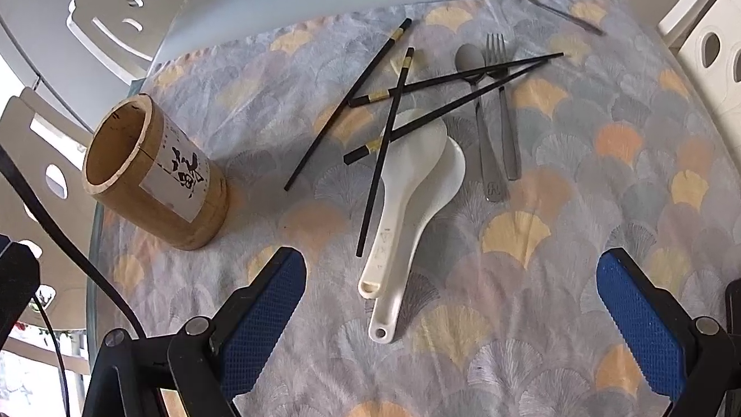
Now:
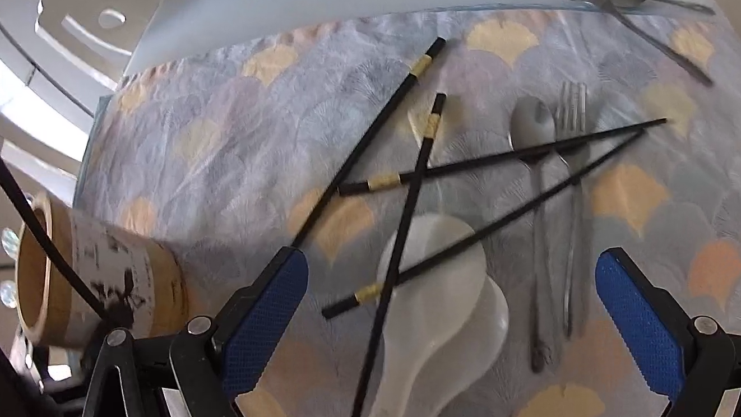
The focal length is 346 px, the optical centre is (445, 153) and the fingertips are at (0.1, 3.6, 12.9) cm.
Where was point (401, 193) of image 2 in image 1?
[389, 102]
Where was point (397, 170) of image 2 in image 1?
[386, 88]
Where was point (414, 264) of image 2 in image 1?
[402, 126]
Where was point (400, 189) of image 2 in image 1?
[389, 99]
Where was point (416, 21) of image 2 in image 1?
[392, 11]
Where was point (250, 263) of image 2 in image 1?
[285, 157]
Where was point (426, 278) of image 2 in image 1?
[409, 137]
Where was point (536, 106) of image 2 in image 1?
[471, 49]
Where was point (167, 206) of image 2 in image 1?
[213, 137]
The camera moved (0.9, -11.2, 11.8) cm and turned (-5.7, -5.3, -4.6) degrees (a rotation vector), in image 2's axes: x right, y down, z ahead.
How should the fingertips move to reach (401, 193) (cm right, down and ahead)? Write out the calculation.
In image 1: (389, 102)
Lens distortion: small
With the camera's turn undone = (389, 102) rotated by (5.7, 5.3, 4.6) degrees = (426, 64)
Disparity in y = 64 − 193 = -129 px
Pixels from centre = 64 − 153 = -89 px
Depth = (focal length × move down − pixels from centre × move ahead) ÷ disparity = (346 × (-11.2) − (-89) × 11.8) ÷ (-129) = (-3875.2 − (-1050.2)) ÷ (-129) = -2825 ÷ (-129) = 21.9 cm
Right of the camera = (x − centre x) × depth ÷ focal length = (401 − 445) × 21.9 ÷ 346 = -2.8 cm
Down from the camera = (y − centre y) × depth ÷ focal length = (193 − 153) × 21.9 ÷ 346 = 2.5 cm
Offset = (right, down, depth) − fingertips = (-2.8, 2.5, 21.9) − (0.1, 3.6, 12.9) = (-2.9, -1.1, 9.0) cm
Is that point where the fingertips would close? no
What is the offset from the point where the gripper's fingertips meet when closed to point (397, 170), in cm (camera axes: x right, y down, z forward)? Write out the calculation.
In image 1: (386, 88)
Lens distortion: small
With the camera's turn undone = (386, 88) rotated by (5.7, 5.3, 4.6) degrees = (424, 49)
Disparity in y = 49 − 170 = -121 px
Pixels from centre = 49 − 153 = -104 px
Depth = (focal length × move down − pixels from centre × move ahead) ÷ disparity = (346 × (-11.2) − (-104) × 11.8) ÷ (-121) = (-3875.2 − (-1227.2)) ÷ (-121) = -2648 ÷ (-121) = 21.9 cm
Right of the camera = (x − centre x) × depth ÷ focal length = (397 − 445) × 21.9 ÷ 346 = -3.0 cm
Down from the camera = (y − centre y) × depth ÷ focal length = (170 − 153) × 21.9 ÷ 346 = 1.1 cm
Offset = (right, down, depth) − fingertips = (-3.0, 1.1, 21.9) − (0.1, 3.6, 12.9) = (-3.1, -2.5, 9.0) cm
Is that point where the fingertips would close? no
